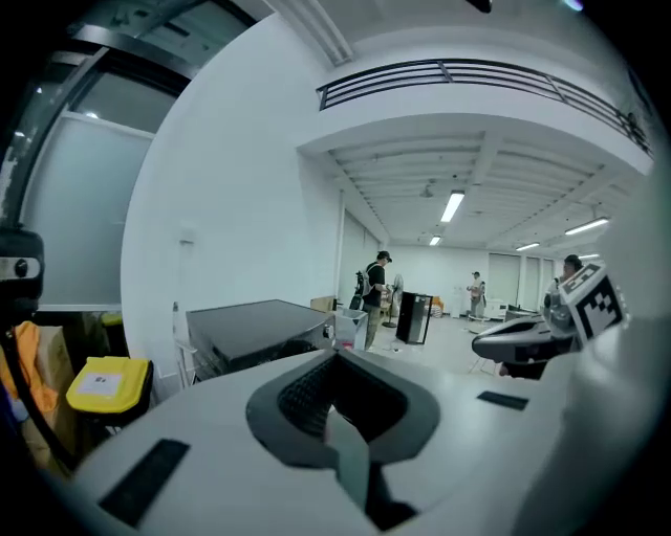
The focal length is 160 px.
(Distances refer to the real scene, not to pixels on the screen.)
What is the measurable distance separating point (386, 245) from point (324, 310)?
4.435 m

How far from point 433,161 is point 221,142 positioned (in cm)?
227.7

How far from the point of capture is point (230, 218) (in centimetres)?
93.6

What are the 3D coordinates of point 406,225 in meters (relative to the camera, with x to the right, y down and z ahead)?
(2.151, -1.290, 4.308)

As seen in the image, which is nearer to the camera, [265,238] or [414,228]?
[265,238]

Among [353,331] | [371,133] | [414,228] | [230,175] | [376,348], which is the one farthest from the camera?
[414,228]

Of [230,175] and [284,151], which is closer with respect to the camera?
[230,175]

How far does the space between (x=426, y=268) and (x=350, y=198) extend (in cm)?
403.6

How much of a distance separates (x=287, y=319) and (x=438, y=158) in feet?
7.796

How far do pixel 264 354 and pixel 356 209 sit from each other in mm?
3208

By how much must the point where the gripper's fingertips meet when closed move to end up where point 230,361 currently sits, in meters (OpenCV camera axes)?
(-0.265, 0.179, 0.211)

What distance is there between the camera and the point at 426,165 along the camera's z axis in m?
1.722

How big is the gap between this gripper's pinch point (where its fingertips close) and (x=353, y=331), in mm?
1834

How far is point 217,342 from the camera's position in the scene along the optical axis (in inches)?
14.93

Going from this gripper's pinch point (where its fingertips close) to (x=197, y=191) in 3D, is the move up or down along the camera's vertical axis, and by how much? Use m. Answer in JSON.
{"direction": "up", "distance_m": 0.524}

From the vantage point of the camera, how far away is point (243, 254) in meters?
1.063

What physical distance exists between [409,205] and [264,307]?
11.028ft

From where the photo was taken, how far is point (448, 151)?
4.352 feet

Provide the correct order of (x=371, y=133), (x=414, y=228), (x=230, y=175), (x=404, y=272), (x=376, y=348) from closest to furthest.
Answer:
(x=230, y=175), (x=371, y=133), (x=376, y=348), (x=414, y=228), (x=404, y=272)

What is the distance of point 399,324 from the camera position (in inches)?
122.75

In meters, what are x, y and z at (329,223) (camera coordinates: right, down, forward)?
(-0.046, -0.644, 2.158)

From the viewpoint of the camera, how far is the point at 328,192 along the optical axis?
2.060 metres

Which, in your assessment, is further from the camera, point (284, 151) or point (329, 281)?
point (329, 281)

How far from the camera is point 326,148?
1.395 m

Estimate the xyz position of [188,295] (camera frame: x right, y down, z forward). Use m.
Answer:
(-0.848, 0.155, 0.727)

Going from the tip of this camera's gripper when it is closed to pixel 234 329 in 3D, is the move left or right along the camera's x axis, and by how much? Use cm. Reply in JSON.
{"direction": "left", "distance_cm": 36.0}

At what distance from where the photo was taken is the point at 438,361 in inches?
82.06
